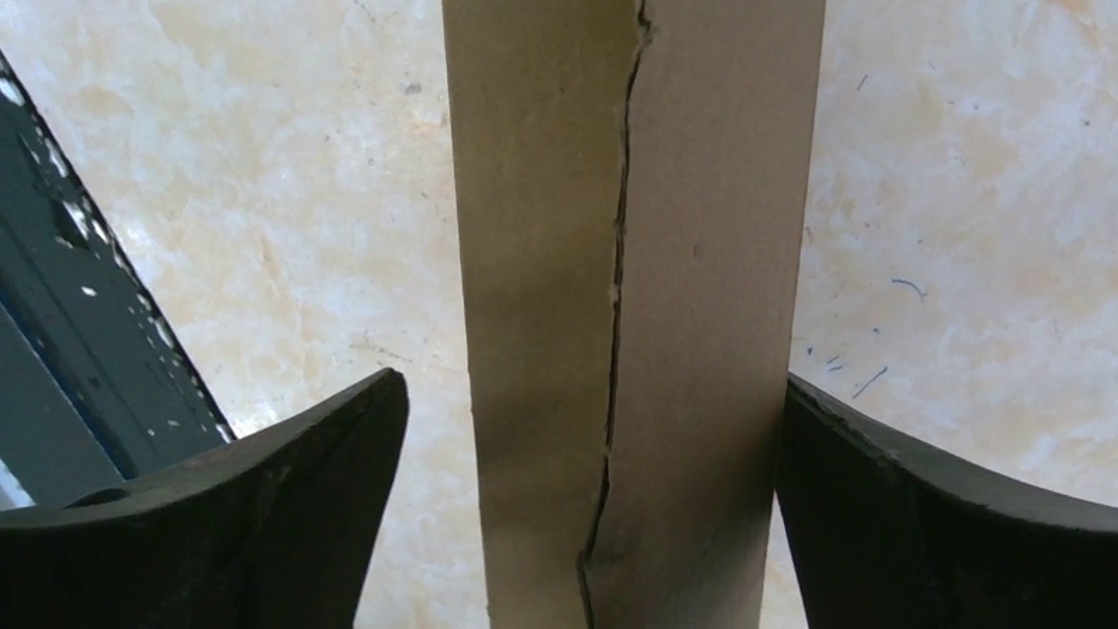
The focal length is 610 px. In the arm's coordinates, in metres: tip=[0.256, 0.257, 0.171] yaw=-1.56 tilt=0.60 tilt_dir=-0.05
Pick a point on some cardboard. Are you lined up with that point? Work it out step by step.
Cardboard: at (633, 58)
Where the gripper would land if it went straight down: (573, 250)
Gap right in the image ≈ 0.005 m
Gap up in the image ≈ 0.068 m
Image right, in the arm's axes = (cos(yaw), sin(yaw)) = (cos(-1.56), sin(-1.56)) = (0.011, -1.000)
Image up, in the arm's axes = (-sin(yaw), cos(yaw)) = (1.000, 0.011)
Move = gap right · image right + gap up · image up = 0.005 · (0.011, -1.000) + 0.068 · (1.000, 0.011) = (0.068, -0.004) m
Goal = tip + move = (0.256, 0.257) + (0.068, -0.004) = (0.324, 0.253) m
Length of the move = √(0.068² + (-0.004)²) = 0.068 m
Lined up (within 0.02 m)? 0.068 ≥ 0.02, so no
